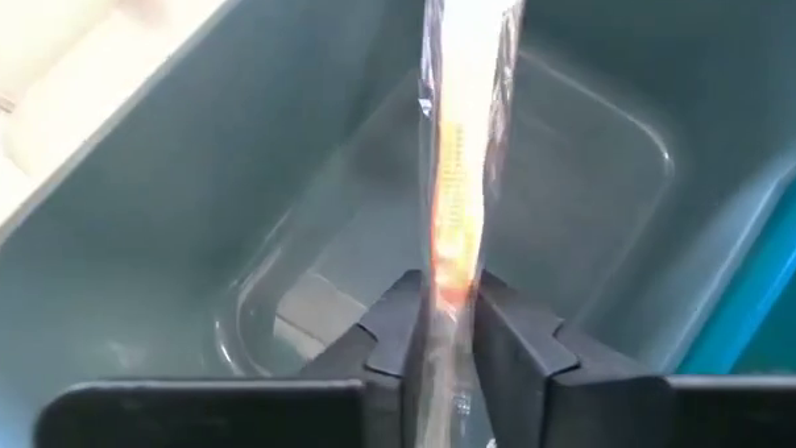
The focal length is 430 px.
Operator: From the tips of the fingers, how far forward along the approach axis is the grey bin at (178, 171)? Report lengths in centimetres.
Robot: 2.3 centimetres
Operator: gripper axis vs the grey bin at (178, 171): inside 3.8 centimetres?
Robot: No
